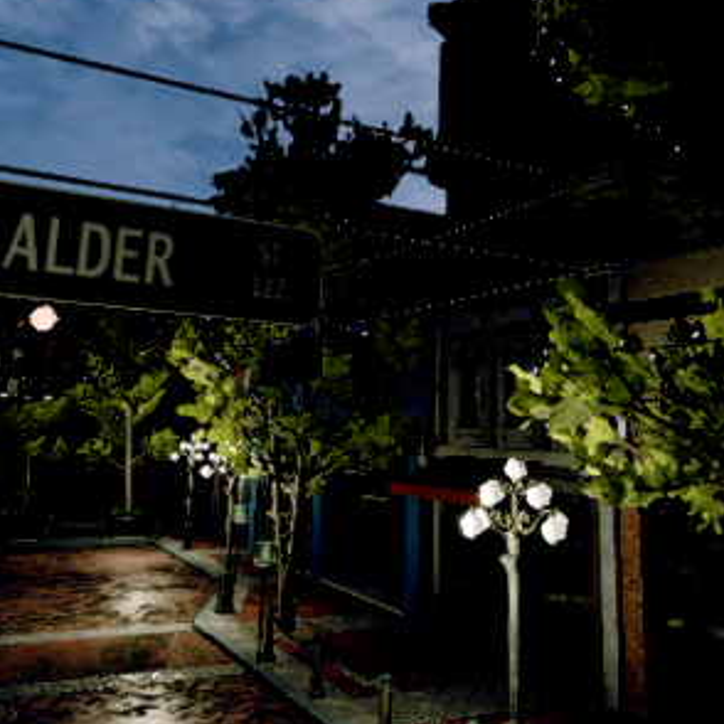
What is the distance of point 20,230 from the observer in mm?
3194

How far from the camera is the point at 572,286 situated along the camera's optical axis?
6349 millimetres

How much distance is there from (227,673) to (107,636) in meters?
3.36

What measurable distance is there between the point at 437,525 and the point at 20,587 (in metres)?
10.6

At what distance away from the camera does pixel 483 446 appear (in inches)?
642

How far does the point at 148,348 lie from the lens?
92.4 ft

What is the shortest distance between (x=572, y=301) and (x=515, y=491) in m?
3.92

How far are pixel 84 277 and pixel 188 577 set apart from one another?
67.6 feet

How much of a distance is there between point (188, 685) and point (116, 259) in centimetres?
1163

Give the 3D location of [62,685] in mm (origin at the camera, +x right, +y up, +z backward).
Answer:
(-4718, -4971, -13151)

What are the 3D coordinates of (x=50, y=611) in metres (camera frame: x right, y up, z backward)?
(-6.81, -5.30, -18.01)

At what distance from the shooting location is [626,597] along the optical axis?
12.9 m

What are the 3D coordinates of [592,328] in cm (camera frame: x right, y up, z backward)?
(181, 30, -625)

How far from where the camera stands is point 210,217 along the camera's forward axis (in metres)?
3.58

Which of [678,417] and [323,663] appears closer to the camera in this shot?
[678,417]

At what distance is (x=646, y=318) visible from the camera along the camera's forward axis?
1314 cm

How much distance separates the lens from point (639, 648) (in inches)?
499

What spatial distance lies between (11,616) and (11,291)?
53.9ft

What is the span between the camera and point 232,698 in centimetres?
1296
